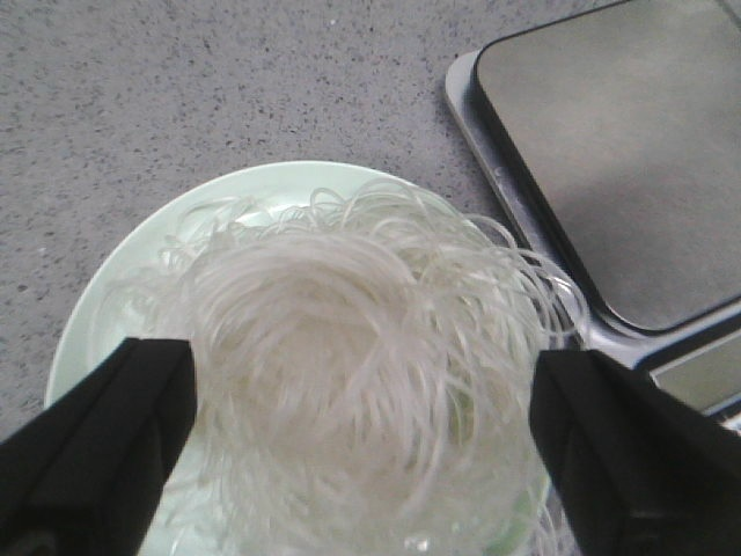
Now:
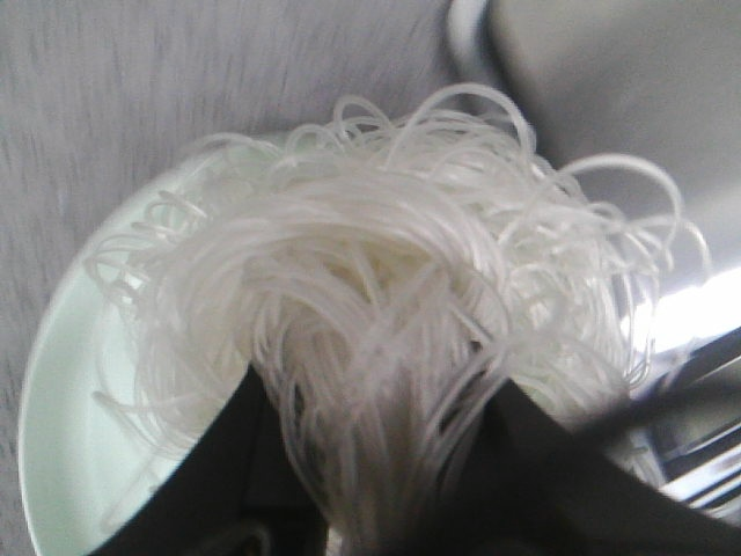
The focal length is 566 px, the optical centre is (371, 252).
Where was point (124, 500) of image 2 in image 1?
hidden
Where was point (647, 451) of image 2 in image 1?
hidden
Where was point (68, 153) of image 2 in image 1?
[144, 151]
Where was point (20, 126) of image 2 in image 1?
[106, 128]
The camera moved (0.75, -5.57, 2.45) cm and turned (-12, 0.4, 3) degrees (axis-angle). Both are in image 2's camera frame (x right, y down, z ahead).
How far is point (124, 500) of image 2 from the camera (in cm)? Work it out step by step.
In image 1: hidden, so can't triangulate
Estimated depth ≈ 19.9 cm
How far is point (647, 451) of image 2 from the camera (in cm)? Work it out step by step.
In image 1: hidden, so can't triangulate
Estimated depth ≈ 19.7 cm
